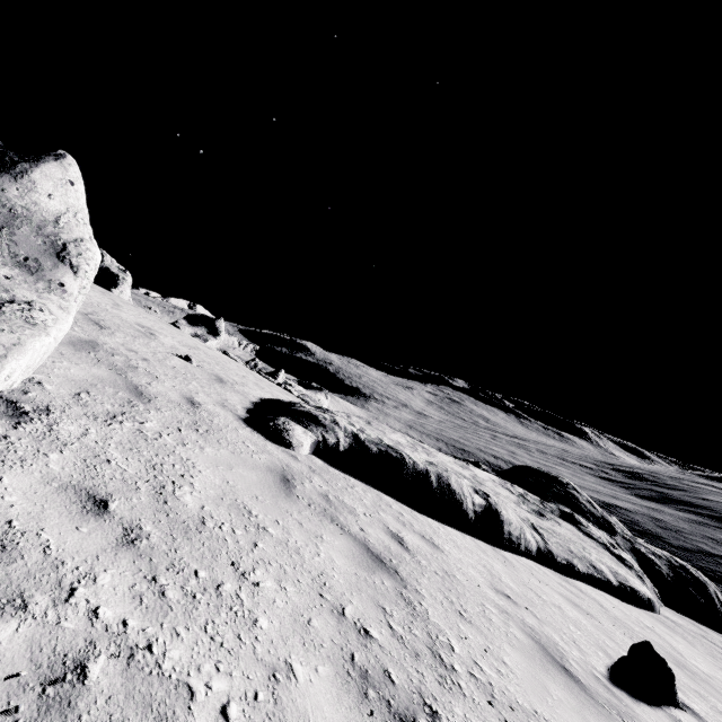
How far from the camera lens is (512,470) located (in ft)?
74.4

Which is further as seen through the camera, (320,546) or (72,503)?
(320,546)

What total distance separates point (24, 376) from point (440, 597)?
5250 mm

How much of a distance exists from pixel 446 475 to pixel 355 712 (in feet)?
23.6

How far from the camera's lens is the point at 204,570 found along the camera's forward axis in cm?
266

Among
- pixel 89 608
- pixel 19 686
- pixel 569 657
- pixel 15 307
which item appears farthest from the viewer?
pixel 569 657

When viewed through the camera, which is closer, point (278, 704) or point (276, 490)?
point (278, 704)

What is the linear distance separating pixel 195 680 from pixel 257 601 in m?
0.79

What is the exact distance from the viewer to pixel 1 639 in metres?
1.59

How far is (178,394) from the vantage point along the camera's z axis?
6.45 meters

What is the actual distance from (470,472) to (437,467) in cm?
876

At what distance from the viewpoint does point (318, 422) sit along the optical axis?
27.6 feet

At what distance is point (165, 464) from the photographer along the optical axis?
12.5 ft

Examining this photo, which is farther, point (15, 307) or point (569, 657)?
point (569, 657)

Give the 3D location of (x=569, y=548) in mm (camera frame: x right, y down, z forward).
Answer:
(6567, 5927, 11391)

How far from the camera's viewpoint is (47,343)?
148 inches

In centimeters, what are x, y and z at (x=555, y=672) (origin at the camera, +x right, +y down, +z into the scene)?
(224, 359, 416)

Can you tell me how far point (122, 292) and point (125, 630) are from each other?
77.8 feet

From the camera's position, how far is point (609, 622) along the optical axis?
768 cm

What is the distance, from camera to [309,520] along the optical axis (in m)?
4.44

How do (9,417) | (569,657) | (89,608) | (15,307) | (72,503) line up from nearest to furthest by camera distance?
1. (89,608)
2. (72,503)
3. (9,417)
4. (15,307)
5. (569,657)

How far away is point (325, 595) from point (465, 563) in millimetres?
3956

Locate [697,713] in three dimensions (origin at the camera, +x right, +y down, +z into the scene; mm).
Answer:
(4956, 5188, 5312)
